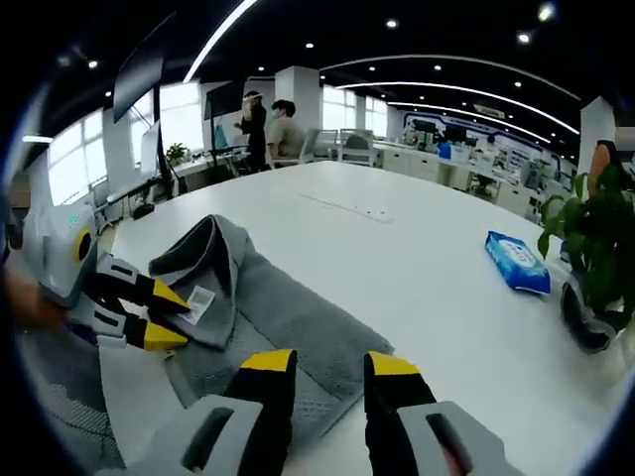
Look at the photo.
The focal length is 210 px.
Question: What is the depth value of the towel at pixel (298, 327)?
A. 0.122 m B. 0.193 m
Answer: B

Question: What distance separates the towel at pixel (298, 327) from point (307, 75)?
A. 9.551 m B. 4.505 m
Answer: B

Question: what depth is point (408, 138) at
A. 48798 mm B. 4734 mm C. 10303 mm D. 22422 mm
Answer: B

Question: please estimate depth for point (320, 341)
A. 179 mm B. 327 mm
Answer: A

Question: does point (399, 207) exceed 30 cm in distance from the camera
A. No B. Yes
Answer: B

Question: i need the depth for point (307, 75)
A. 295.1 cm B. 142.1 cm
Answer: A

